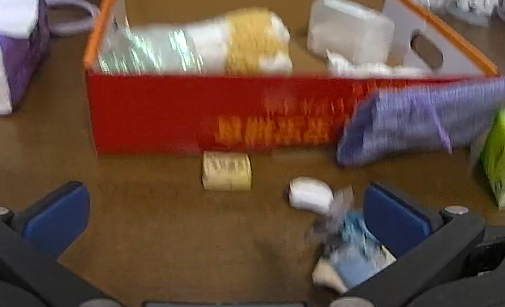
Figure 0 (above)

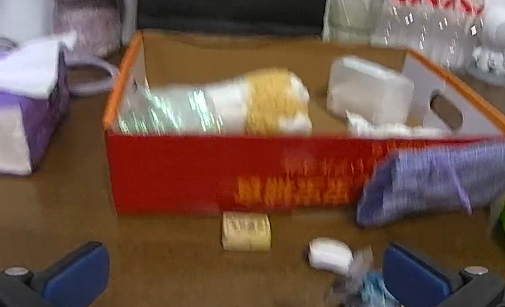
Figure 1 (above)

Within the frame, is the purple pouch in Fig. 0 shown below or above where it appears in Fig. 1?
above
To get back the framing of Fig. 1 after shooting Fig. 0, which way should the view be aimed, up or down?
up
